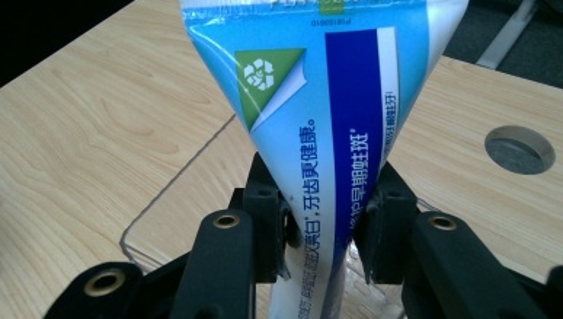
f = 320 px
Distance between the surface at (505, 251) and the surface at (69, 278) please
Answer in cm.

Close to 32.1cm.

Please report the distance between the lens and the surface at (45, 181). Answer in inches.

Roughly 12.3in.

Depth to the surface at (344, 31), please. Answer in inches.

Around 2.5in.

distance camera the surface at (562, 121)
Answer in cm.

Approximately 25.7cm.

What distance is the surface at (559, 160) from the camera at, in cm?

Around 23.7cm.

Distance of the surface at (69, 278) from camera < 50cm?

yes

